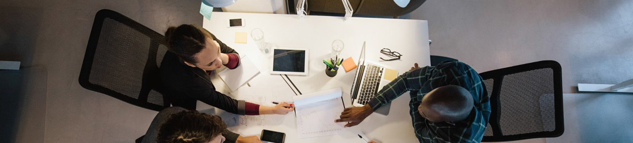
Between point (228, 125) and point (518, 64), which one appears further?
point (518, 64)

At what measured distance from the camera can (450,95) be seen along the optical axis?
3.73 ft

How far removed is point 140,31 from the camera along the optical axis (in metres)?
1.37

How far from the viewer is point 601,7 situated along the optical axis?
269 cm

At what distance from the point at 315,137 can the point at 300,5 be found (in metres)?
0.74

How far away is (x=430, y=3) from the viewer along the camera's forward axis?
2686mm

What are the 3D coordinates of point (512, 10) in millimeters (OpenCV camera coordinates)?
(1906, -589, 2693)

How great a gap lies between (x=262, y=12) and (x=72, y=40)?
1973mm

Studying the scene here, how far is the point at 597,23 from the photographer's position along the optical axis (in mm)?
2645

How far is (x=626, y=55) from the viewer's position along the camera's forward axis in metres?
2.57

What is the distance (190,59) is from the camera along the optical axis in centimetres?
128

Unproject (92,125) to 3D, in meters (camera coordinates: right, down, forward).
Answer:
(-1.84, 0.44, 2.29)

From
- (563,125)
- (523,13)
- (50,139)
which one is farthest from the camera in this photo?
(523,13)

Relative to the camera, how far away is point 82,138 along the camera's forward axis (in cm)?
226

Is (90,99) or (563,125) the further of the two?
(90,99)

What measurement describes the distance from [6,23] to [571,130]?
5.03 metres

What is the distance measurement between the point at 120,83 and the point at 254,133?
0.68 metres

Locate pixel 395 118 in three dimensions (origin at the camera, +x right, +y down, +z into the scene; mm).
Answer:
(450, 266, 1576)

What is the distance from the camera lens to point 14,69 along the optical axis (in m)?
2.34

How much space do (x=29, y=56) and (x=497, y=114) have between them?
3607 millimetres

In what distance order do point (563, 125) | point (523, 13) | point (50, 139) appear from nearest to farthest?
point (563, 125) → point (50, 139) → point (523, 13)

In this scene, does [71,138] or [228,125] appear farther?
[71,138]

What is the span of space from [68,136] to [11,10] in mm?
1352
